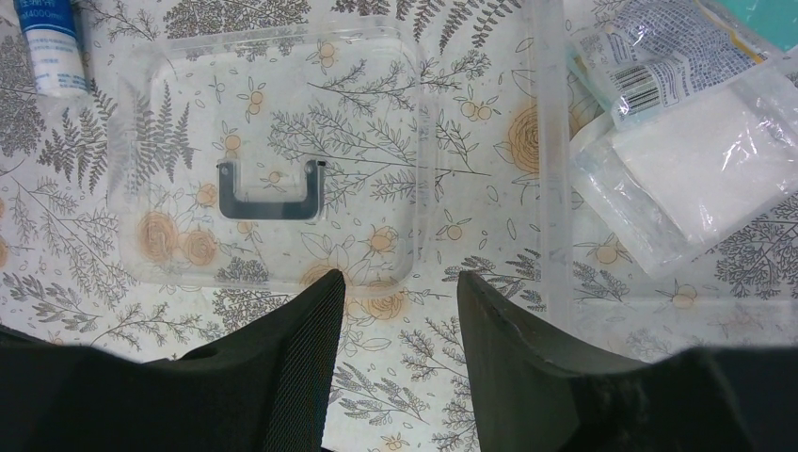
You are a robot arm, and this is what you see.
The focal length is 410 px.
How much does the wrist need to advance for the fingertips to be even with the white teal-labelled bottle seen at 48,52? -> 210 mm.
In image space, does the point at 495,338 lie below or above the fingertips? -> Below.
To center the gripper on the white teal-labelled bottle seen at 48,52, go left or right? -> Left.
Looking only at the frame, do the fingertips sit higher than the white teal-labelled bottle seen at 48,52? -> No.
